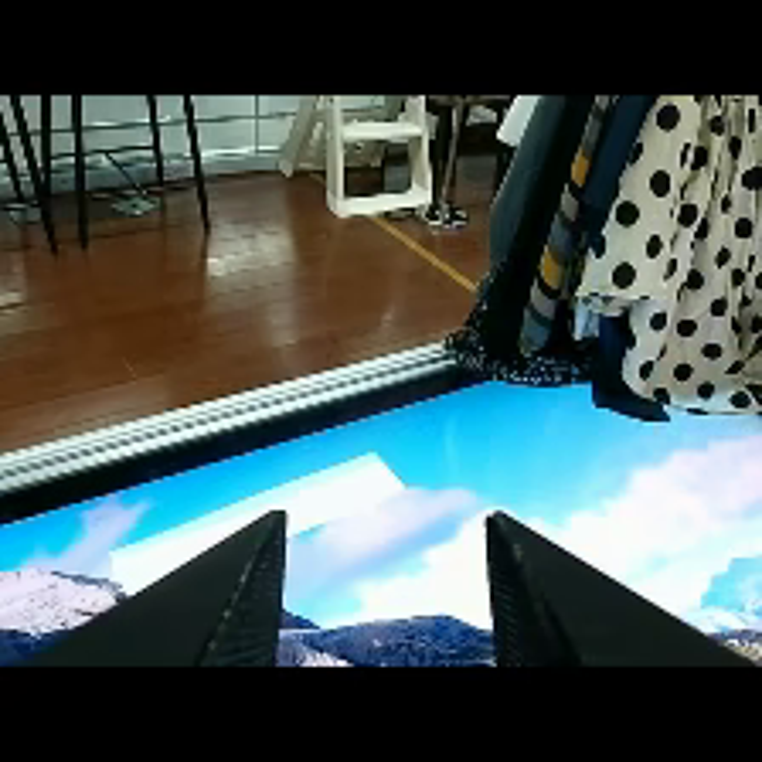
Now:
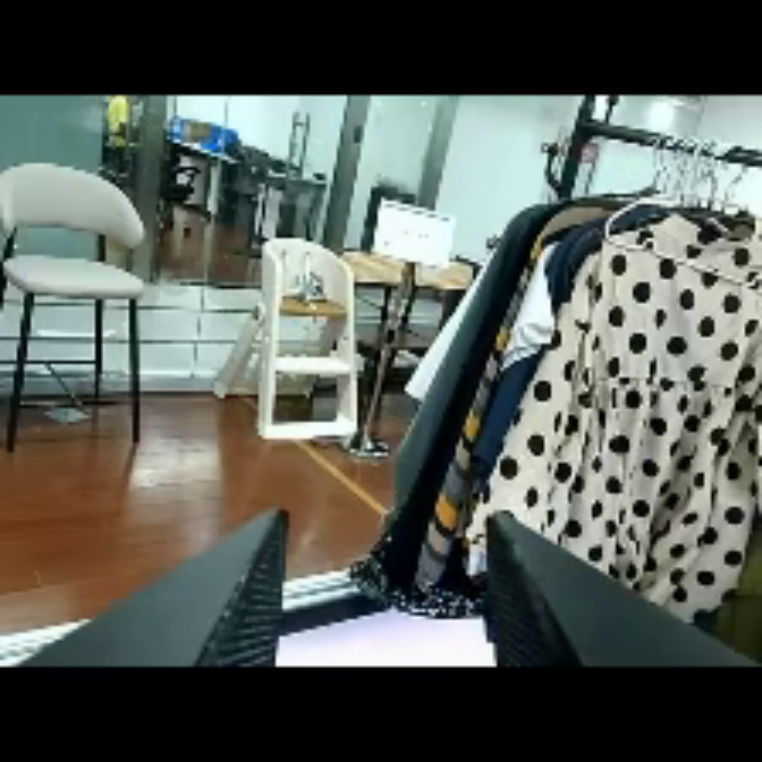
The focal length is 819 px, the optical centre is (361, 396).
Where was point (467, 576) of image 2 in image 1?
[572, 340]
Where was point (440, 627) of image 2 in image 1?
[544, 397]
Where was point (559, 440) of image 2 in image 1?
[685, 177]
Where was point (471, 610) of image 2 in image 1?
[576, 376]
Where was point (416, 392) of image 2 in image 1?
[510, 137]
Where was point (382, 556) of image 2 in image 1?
[479, 325]
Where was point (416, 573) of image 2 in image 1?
[518, 339]
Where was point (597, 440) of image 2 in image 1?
[726, 175]
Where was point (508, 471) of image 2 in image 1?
[626, 218]
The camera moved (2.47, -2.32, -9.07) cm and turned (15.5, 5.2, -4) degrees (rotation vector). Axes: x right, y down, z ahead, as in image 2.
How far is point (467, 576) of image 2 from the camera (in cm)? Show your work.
Same point in image 1: (572, 340)
Lens distortion: small
Corrected for the turn = (572, 340) rotated by (-15.5, -5.2, 4) degrees = (493, 575)
Parallax in x = 493 - 467 = 26 px
Pixels from centre = 493 - 361 = 132 px
Depth = (focal length * move right - pixels from centre * move ahead) / parallax = (819 * 2.47 - 132 * (-9.07)) / 26 = (2022.93 - (-1197.24)) / 26 = 3220.17 / 26 = 123.9 cm
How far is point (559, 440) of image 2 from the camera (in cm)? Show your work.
Same point in image 1: (685, 177)
Lens distortion: small
Corrected for the turn = (685, 177) rotated by (-15.5, -5.2, 4) degrees = (599, 426)
Parallax in x = 599 - 559 = 40 px
Pixels from centre = 599 - 361 = 238 px
Depth = (focal length * move right - pixels from centre * move ahead) / parallax = (819 * 2.47 - 238 * (-9.07)) / 40 = (2022.93 - (-2158.66)) / 40 = 4181.59 / 40 = 104.5 cm
